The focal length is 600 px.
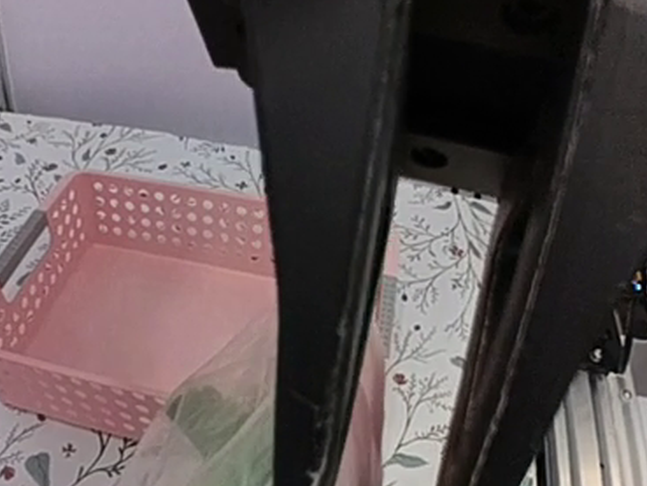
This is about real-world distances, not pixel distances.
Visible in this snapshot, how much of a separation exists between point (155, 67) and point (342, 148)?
2.357 ft

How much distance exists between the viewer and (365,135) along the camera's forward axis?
67 mm

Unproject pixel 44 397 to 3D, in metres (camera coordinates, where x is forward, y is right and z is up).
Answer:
(0.377, -0.195, -0.104)

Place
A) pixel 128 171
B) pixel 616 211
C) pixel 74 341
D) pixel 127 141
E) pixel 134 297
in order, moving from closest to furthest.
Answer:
pixel 616 211, pixel 74 341, pixel 134 297, pixel 128 171, pixel 127 141

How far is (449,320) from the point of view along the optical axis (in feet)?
1.74

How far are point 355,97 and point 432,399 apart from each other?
0.43 meters

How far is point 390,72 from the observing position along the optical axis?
66 millimetres

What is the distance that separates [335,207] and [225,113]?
0.70 meters

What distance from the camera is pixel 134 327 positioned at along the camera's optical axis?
47.7 centimetres

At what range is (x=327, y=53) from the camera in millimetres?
67

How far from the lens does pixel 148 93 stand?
74.3cm

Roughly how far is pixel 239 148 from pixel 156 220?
0.21 m

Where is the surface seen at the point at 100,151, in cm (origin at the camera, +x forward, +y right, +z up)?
(67.6, -26.4, 11.2)

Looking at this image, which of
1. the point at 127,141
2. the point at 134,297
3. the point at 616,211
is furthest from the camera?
the point at 127,141

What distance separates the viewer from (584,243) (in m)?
0.06

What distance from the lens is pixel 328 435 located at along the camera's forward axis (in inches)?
3.02

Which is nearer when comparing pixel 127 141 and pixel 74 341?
pixel 74 341

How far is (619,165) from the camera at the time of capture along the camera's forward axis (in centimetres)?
6.3

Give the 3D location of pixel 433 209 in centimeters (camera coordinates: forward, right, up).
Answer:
(65.6, 12.2, 3.8)

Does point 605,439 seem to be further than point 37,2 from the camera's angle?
No

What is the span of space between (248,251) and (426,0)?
46.5cm

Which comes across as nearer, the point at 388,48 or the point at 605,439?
the point at 388,48

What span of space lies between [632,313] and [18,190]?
67.2 centimetres
